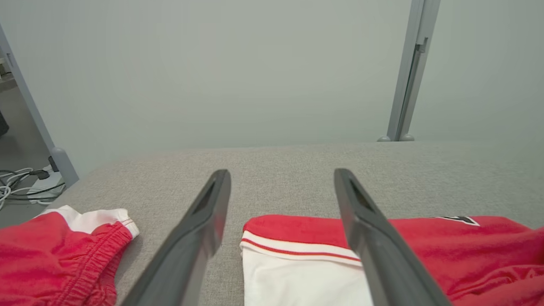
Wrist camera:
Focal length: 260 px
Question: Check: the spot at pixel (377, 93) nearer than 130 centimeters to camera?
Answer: yes

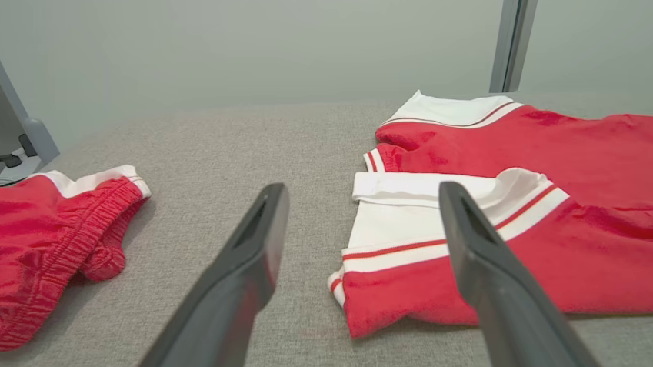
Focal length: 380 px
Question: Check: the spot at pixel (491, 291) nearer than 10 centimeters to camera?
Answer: yes

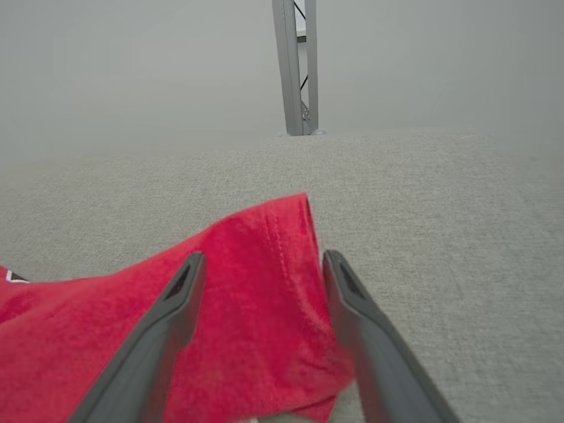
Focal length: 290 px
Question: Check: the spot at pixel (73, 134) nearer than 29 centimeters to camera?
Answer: no

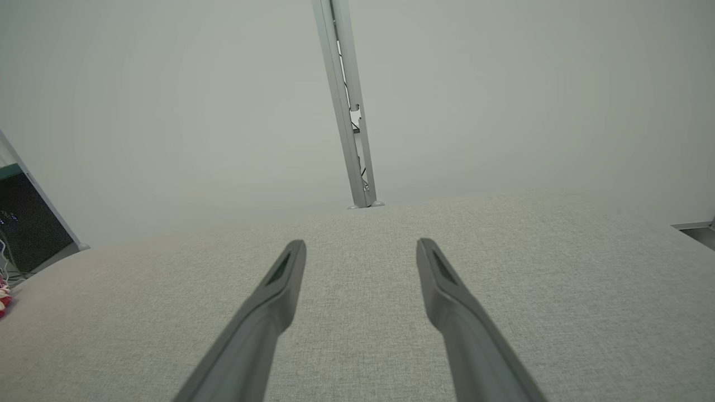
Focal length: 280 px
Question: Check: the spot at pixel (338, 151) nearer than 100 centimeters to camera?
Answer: yes

